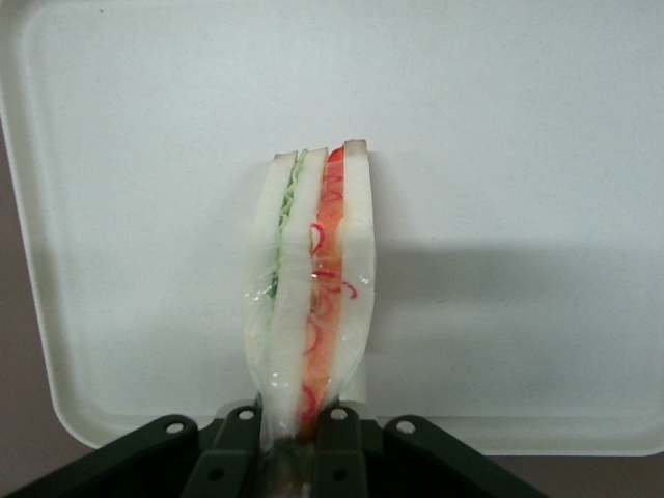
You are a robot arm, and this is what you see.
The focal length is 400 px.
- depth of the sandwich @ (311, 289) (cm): 13.7
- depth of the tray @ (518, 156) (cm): 21.3
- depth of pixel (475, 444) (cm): 24.5
